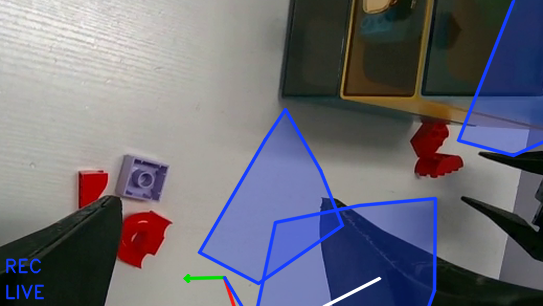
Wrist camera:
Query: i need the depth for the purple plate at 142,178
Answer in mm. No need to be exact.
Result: 337mm
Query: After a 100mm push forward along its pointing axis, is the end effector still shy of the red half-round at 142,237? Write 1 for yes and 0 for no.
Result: 0
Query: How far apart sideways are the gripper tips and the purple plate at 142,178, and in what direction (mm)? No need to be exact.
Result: 70mm left
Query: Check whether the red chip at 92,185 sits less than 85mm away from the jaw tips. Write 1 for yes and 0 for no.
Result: 0
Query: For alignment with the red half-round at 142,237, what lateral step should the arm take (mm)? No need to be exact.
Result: 72mm left
